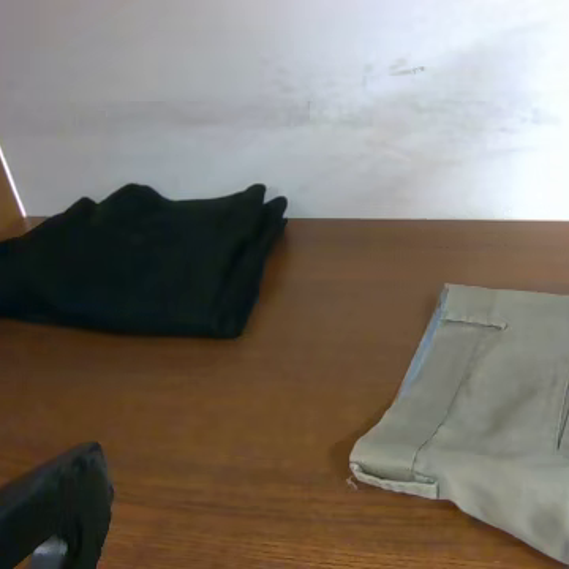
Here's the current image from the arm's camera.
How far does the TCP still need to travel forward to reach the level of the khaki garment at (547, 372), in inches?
Approximately 9.3 inches.
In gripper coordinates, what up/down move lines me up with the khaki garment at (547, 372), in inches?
The up/down offset of the khaki garment at (547, 372) from the tool axis, in the tool frame, is 5.8 inches down.
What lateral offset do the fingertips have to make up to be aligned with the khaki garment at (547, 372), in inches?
Roughly 5.3 inches to the right for the khaki garment at (547, 372).
